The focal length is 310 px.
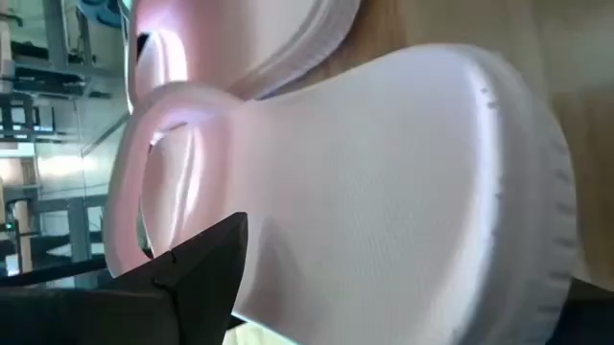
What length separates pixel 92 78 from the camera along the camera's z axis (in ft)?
8.80

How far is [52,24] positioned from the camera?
239.6 centimetres

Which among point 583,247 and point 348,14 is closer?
point 583,247

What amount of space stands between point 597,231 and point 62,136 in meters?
3.95

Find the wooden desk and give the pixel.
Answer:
[576, 57]

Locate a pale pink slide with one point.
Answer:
(384, 192)

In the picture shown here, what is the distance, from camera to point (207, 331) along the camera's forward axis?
0.239ft

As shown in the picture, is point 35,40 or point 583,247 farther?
point 35,40

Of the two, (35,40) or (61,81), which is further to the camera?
(61,81)

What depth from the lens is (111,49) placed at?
2.74m

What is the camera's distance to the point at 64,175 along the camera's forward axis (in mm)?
2996

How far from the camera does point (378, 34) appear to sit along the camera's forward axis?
0.14 m

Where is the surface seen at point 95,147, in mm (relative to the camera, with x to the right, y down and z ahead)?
(-1885, -249, 2713)

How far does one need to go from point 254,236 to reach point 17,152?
4.04 metres

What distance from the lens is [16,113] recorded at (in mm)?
2966

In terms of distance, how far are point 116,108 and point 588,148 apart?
304.4 centimetres

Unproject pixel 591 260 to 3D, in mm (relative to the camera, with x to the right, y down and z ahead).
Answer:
(88, 27, 96)

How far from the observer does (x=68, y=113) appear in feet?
9.96

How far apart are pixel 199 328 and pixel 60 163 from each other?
386.7 centimetres
